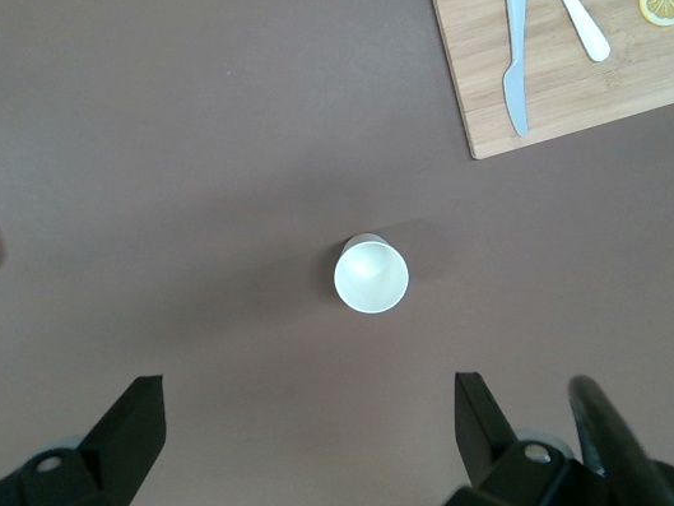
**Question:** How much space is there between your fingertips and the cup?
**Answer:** 0.41 m

